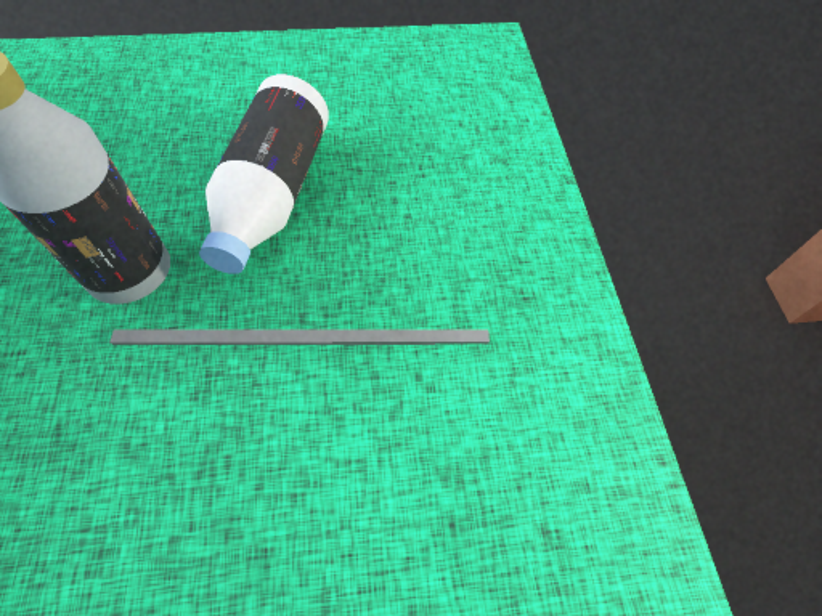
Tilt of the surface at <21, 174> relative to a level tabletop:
62°
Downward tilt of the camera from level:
60°
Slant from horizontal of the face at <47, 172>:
62°
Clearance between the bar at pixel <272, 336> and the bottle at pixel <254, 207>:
4 cm
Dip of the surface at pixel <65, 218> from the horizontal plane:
90°
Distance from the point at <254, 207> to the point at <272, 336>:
9 cm
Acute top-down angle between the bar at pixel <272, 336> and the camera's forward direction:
85°
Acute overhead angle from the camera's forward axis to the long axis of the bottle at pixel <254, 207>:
8°
